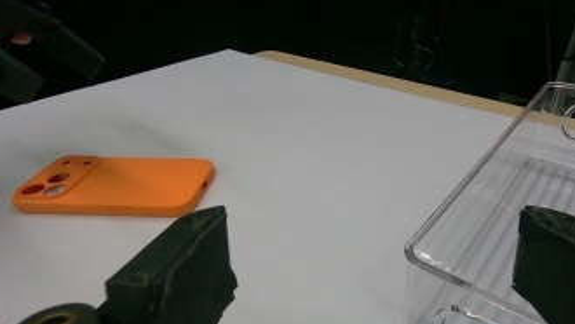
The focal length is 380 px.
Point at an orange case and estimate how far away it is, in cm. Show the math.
Location: (115, 183)
Edge pixels: (25, 184), (206, 188)
Size in the image = √((206 - 25)² + (188 - 184)²) = 181 px
Real size ≈ 15.2 cm
Distance = focal length · real size / size in the image = 380 · 15.2 / 181 = 31.9 cm
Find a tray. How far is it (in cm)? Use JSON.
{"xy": [565, 195], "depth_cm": 31.1}
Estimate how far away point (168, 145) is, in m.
0.398
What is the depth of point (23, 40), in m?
0.312
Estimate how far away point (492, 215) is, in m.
0.288
